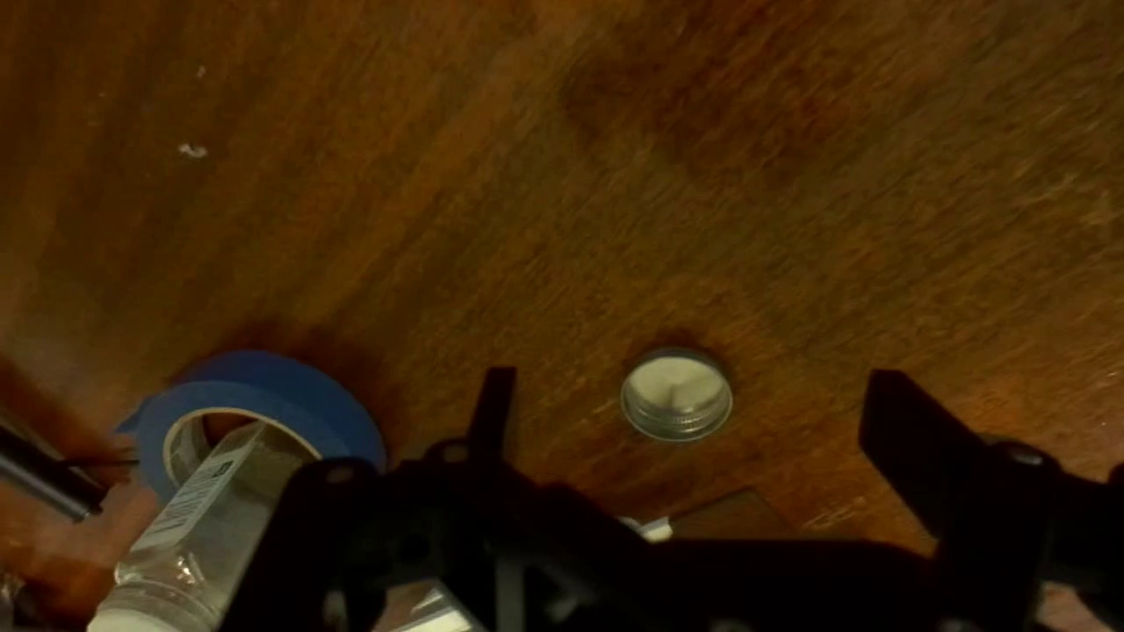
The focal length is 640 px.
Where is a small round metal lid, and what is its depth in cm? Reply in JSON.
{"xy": [675, 395], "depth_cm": 26.9}
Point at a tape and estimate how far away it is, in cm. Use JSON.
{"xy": [290, 391], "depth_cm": 27.4}
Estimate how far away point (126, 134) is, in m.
0.242
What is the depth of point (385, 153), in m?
0.230
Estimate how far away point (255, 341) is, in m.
0.290
